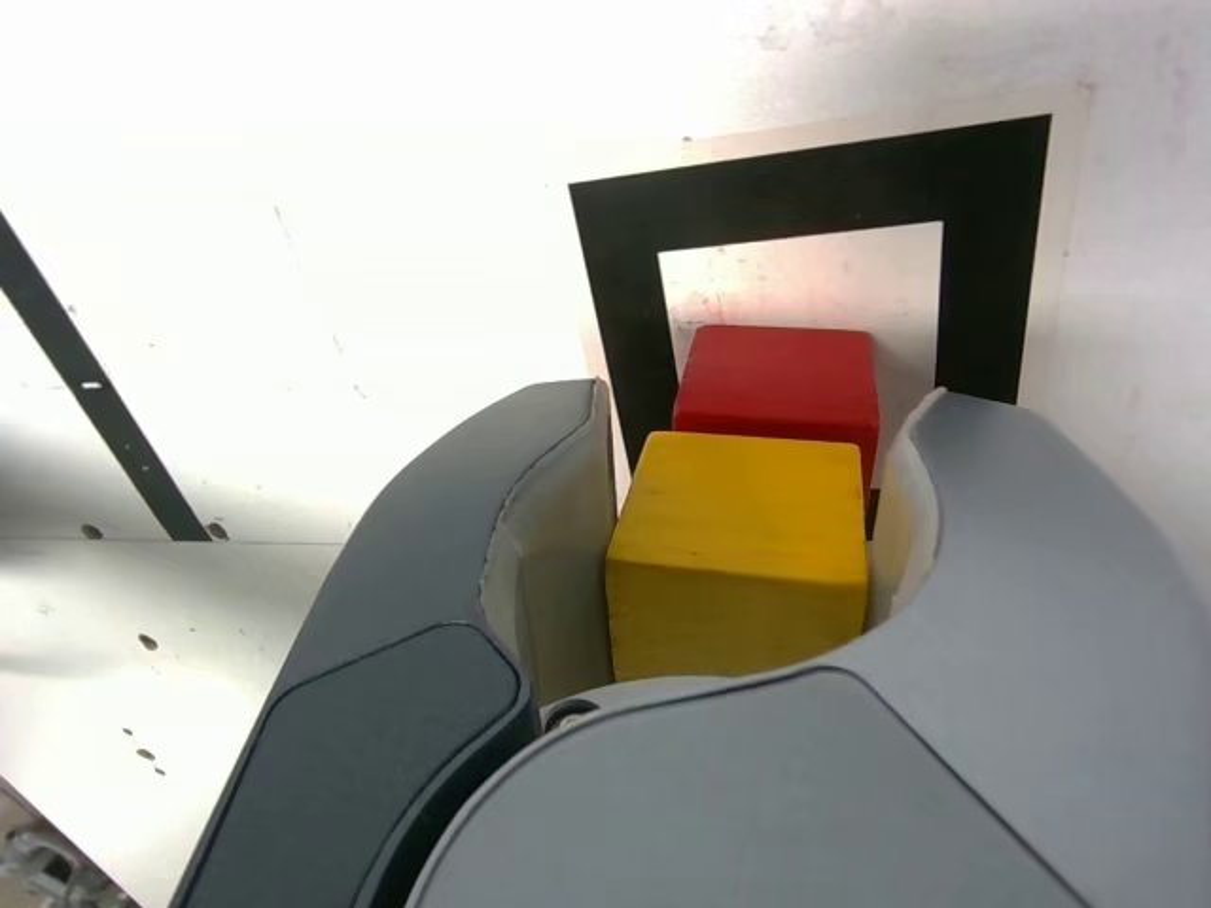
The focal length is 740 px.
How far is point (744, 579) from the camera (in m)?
0.11
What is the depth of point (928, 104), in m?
0.14
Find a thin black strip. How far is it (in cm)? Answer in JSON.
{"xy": [144, 462], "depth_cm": 26.1}
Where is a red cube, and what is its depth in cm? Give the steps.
Location: (771, 383)
Edge pixels: (688, 363), (879, 416)
Size in the image = √((879 - 688)² + (416 - 363)²) = 198 px
Physical size ≈ 4.3 cm
Distance = focal length × physical size / size in the image = 740 × 4.3 / 198 = 16.1 cm
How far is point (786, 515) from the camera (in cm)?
12.0
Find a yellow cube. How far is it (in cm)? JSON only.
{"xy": [738, 547], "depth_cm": 11.6}
